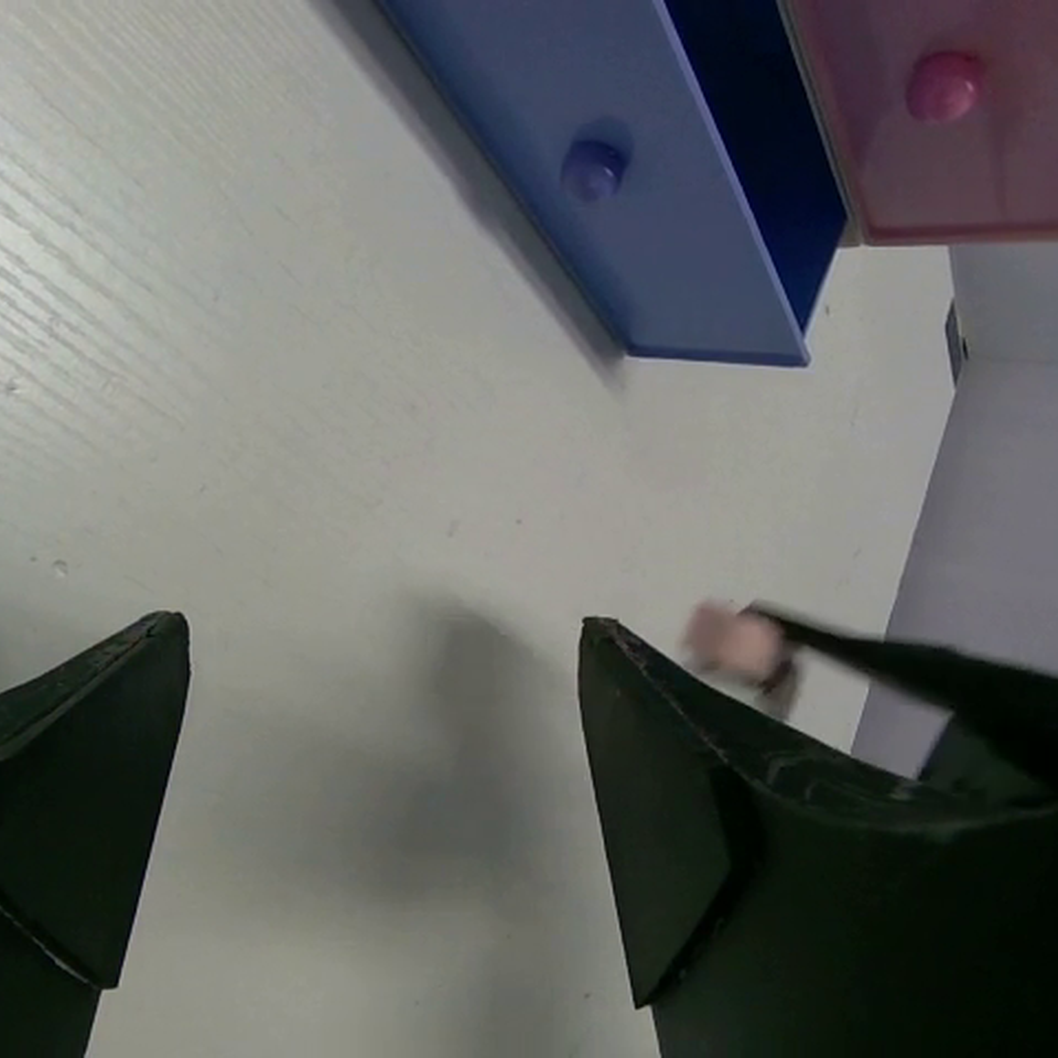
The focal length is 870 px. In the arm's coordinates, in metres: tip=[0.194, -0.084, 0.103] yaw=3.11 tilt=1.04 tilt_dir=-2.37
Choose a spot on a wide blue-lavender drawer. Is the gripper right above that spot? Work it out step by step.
Wide blue-lavender drawer: at (651, 126)
Where the gripper would land: (95, 550)
Gap right in the picture: about 0.145 m
Gap up in the picture: about 0.111 m
Picture right, in the arm's axes = (cos(yaw), sin(yaw)) = (cos(3.11), sin(3.11)) = (-1.000, 0.032)
Picture up, in the arm's axes = (-sin(yaw), cos(yaw)) = (-0.032, -1.000)
Move = gap right * picture right + gap up * picture up = 0.145 * (-1.000, 0.032) + 0.111 * (-0.032, -1.000) = (-0.149, -0.106) m
Target = tip + move = (0.194, -0.084) + (-0.149, -0.106) = (0.045, -0.190) m
Distance to move = sqrt((-0.149)^2 + (-0.106)^2) = 0.183 m
Lined up (within 0.02 m)? 0.183 >= 0.02, so no
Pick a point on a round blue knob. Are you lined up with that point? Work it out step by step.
Round blue knob: at (591, 175)
Where the gripper would land: (95, 550)
Gap right in the picture: about 0.145 m
Gap up in the picture: about 0.100 m
Picture right, in the arm's axes = (cos(yaw), sin(yaw)) = (cos(3.11), sin(3.11)) = (-1.000, 0.032)
Picture up, in the arm's axes = (-sin(yaw), cos(yaw)) = (-0.032, -1.000)
Move = gap right * picture right + gap up * picture up = 0.145 * (-1.000, 0.032) + 0.100 * (-0.032, -1.000) = (-0.148, -0.095) m
Target = tip + move = (0.194, -0.084) + (-0.148, -0.095) = (0.046, -0.179) m
Distance to move = sqrt((-0.148)^2 + (-0.095)^2) = 0.176 m
Lined up (within 0.02 m)? 0.176 >= 0.02, so no
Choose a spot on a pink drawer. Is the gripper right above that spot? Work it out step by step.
Pink drawer: at (968, 111)
Where the gripper would land: (95, 550)
Gap right in the picture: about 0.223 m
Gap up in the picture: about 0.119 m
Picture right, in the arm's axes = (cos(yaw), sin(yaw)) = (cos(3.11), sin(3.11)) = (-1.000, 0.032)
Picture up, in the arm's axes = (-sin(yaw), cos(yaw)) = (-0.032, -1.000)
Move = gap right * picture right + gap up * picture up = 0.223 * (-1.000, 0.032) + 0.119 * (-0.032, -1.000) = (-0.227, -0.112) m
Target = tip + move = (0.194, -0.084) + (-0.227, -0.112) = (-0.033, -0.196) m
Distance to move = sqrt((-0.227)^2 + (-0.112)^2) = 0.253 m
Lined up (within 0.02 m)? 0.253 >= 0.02, so no
